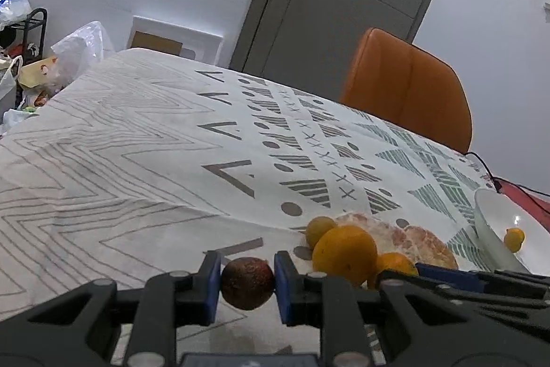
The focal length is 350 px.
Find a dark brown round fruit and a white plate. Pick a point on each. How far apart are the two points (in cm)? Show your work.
Dark brown round fruit: at (248, 283), depth ≈ 12.7 cm
White plate: at (541, 256), depth ≈ 35.7 cm
Gap in the image plane ≈ 41.9 cm
Depth gap = 35.7 - 12.7 = 23.0 cm
Straight-line distance = sqrt(gap in the image plane^2 + depth gap^2) = sqrt(41.9^2 + 23.0^2) = 47.8 cm
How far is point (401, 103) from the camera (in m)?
0.890
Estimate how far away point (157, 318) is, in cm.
7.6
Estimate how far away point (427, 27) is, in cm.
158.8
